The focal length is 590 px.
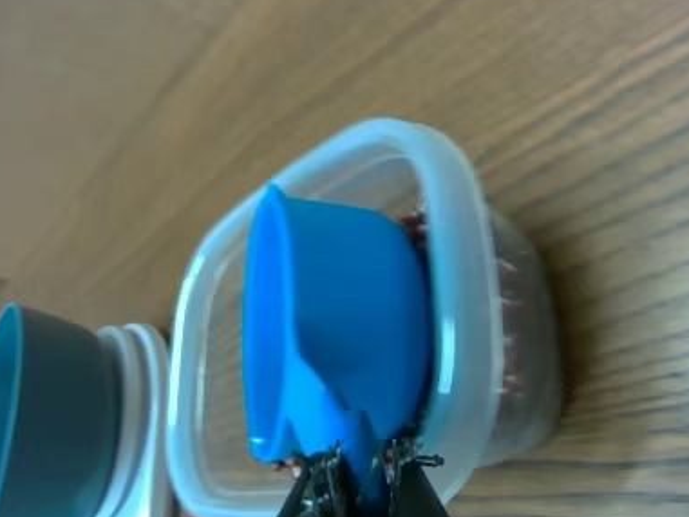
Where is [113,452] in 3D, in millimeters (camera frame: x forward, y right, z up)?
(373, -144, -122)

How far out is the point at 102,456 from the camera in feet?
1.197

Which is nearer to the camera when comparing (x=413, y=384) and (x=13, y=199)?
(x=413, y=384)

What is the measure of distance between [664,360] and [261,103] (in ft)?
1.054

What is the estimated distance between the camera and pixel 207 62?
51.6 cm

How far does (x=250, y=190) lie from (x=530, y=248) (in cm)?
23.9

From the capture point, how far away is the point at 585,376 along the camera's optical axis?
18.0cm

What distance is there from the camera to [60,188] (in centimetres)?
79.3

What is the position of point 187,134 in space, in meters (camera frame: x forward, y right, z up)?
(0.517, -0.134, 0.107)

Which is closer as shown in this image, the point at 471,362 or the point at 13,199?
the point at 471,362

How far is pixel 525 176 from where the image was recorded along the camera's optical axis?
217 mm

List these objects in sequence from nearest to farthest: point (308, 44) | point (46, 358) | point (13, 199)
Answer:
1. point (46, 358)
2. point (308, 44)
3. point (13, 199)

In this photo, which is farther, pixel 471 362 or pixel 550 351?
pixel 550 351

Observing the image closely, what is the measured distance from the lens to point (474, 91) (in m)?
0.248

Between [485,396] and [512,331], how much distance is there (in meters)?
0.033

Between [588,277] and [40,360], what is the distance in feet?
1.017

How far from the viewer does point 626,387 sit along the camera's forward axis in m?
0.169

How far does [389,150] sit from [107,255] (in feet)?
1.704

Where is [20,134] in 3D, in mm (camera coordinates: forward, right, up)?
(683, -362, 139)

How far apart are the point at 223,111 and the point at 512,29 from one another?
27.7 cm

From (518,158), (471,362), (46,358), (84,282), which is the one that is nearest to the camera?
(471,362)

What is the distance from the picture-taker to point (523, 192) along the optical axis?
21.6cm

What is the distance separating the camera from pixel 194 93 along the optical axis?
0.524m
